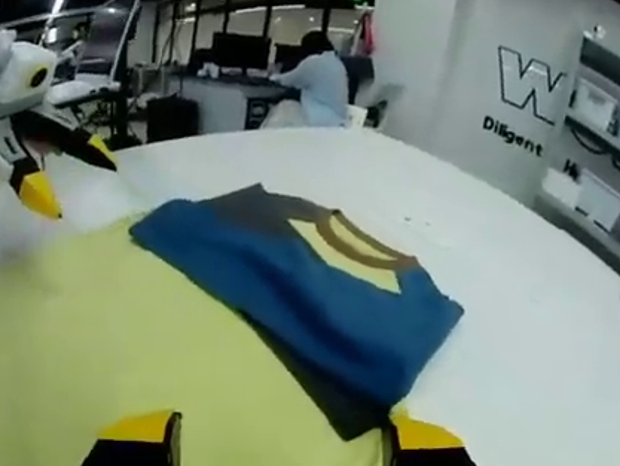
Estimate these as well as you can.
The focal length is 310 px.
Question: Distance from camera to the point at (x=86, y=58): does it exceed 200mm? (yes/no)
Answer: Yes

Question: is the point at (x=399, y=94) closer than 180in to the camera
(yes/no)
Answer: Yes

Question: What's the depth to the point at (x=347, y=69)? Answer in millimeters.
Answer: Roughly 2234mm

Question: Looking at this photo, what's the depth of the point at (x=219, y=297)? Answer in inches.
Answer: Roughly 9.9in

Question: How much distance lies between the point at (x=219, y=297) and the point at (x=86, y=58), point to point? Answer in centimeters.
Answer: Roughly 81.6cm

